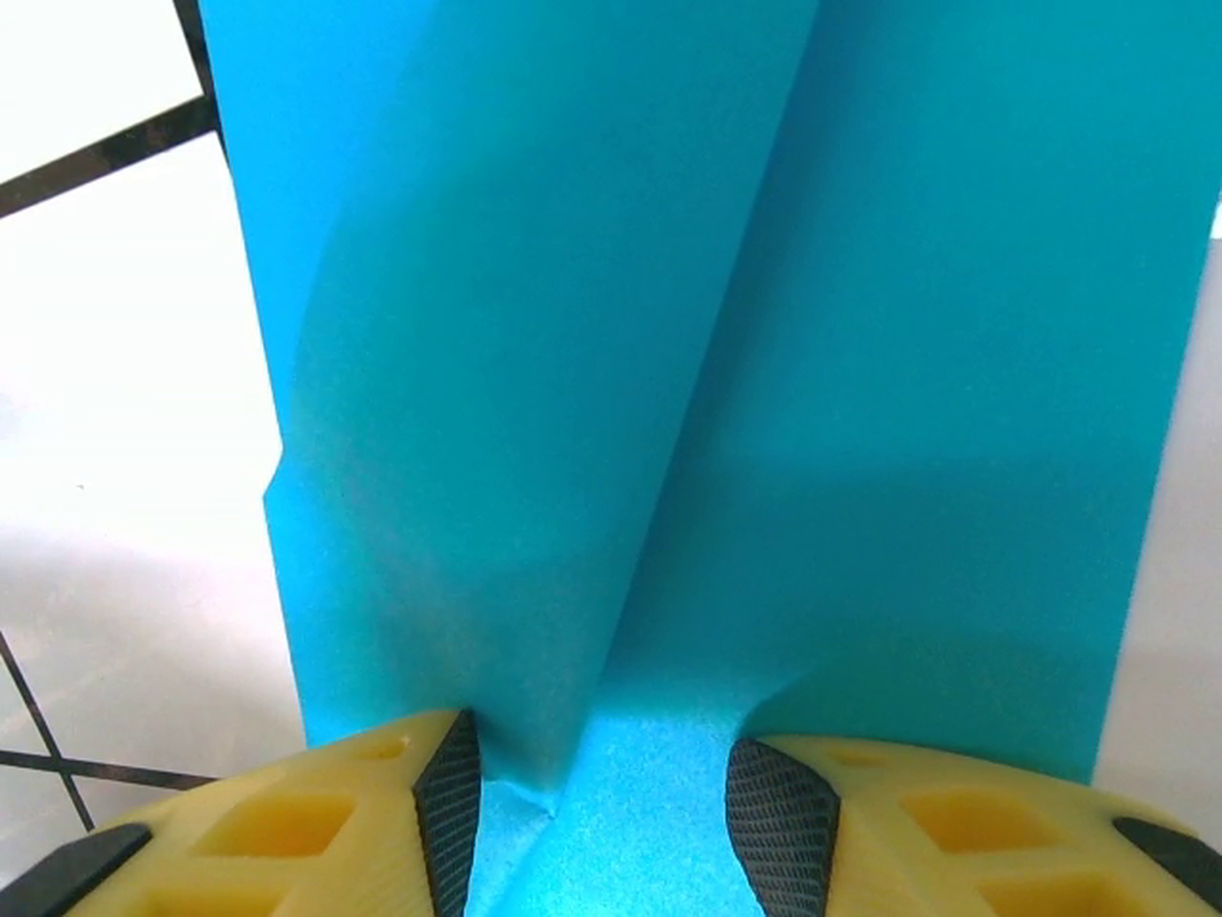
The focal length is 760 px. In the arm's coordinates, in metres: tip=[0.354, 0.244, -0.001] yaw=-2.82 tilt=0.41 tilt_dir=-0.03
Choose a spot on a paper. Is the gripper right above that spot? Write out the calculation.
Paper: pixel (575, 383)
Going straight down, the gripper lands at: (627, 745)
Gap right in the image ≈ -0.001 m
Gap up in the image ≈ 0.047 m
Image right, in the arm's axes = (cos(yaw), sin(yaw)) = (cos(-2.82), sin(-2.82)) = (-0.949, -0.316)
Image up, in the arm's axes = (-sin(yaw), cos(yaw)) = (0.316, -0.949)
Move = gap right × image right + gap up × image up = -0.001 × (-0.949, -0.316) + 0.047 × (0.316, -0.949) = (0.016, -0.044) m
Target = tip + move = (0.354, 0.244) + (0.016, -0.044) = (0.370, 0.200) m
Distance to move = √(0.016² + (-0.044)²) = 0.047 m
Lined up (within 0.02 m)? 0.047 ≥ 0.02, so no
